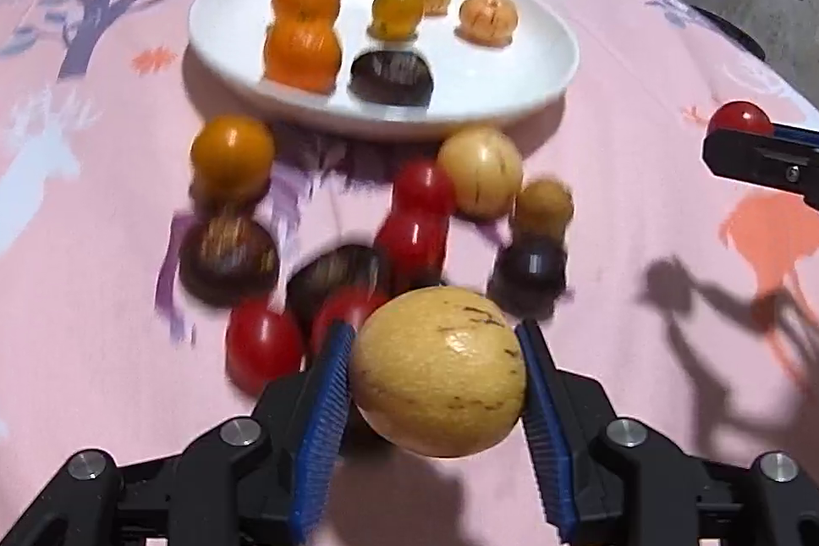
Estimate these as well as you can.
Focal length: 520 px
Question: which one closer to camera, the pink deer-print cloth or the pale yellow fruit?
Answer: pale yellow fruit

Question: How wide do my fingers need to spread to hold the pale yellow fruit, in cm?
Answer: 3.6

